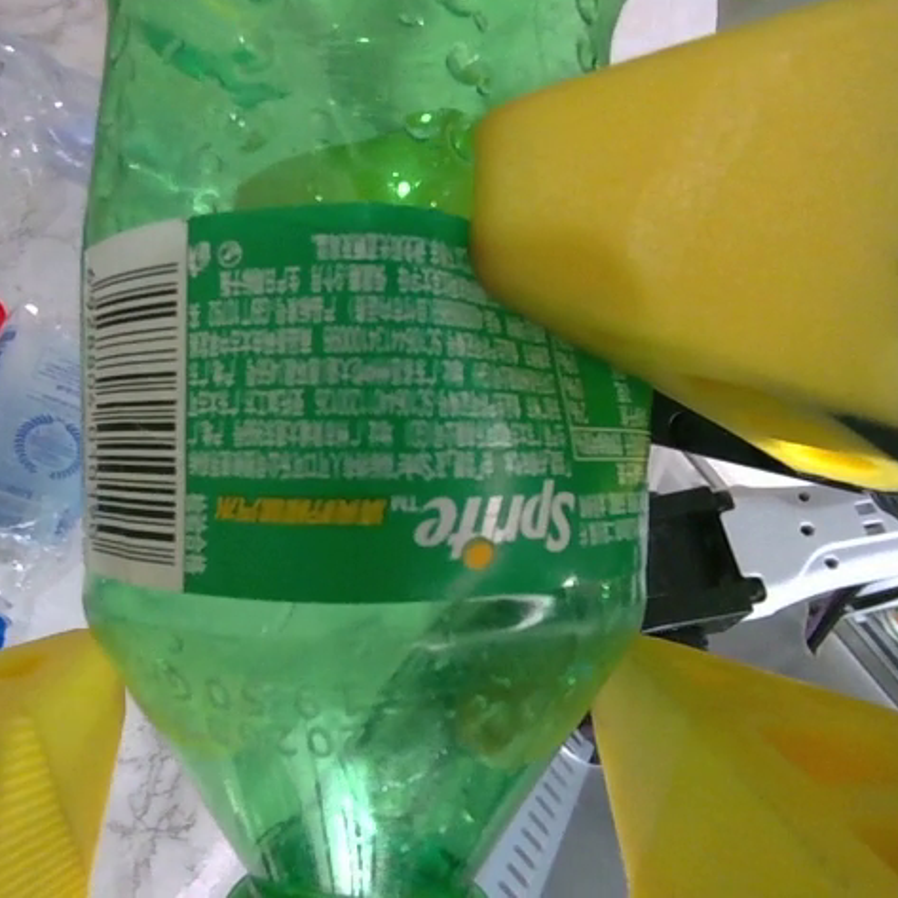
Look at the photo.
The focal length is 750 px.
* **the green bottle at 354,462 distance (gripper tips):** 4.4 centimeters
